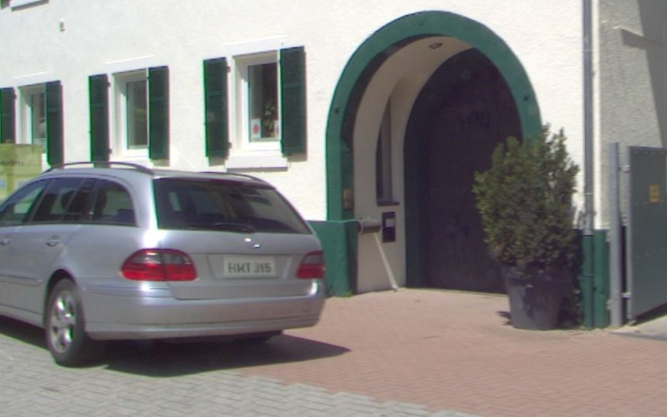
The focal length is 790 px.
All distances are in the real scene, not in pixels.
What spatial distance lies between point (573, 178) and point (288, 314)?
3921 millimetres

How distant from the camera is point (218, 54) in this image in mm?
13347

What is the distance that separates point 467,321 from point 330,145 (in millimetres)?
3590

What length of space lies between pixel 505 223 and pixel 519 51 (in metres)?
2.25

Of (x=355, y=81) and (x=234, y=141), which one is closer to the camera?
(x=355, y=81)

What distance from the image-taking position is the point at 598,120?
347 inches

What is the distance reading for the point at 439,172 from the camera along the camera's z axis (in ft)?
41.3

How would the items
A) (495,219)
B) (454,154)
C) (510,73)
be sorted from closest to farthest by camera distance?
(495,219) < (510,73) < (454,154)

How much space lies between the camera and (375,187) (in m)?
12.2

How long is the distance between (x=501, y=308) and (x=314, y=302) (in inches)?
180

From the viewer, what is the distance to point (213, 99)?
13250mm

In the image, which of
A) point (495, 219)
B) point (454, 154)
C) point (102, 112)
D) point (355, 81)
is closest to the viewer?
point (495, 219)

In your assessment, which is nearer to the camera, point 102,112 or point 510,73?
point 510,73

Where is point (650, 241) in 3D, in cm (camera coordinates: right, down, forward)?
(395, 41, 941)

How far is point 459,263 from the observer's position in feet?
40.8

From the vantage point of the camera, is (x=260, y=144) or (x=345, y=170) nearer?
(x=345, y=170)

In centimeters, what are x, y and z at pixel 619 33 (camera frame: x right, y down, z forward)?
(346, -205, 912)

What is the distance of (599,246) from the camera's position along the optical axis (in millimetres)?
8795

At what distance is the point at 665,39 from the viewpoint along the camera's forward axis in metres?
10.3

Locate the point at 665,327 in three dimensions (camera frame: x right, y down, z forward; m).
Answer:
(4.00, 1.40, 9.07)

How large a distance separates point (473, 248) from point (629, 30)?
14.0ft

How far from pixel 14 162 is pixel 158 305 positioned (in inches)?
281

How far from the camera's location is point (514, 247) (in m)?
8.54
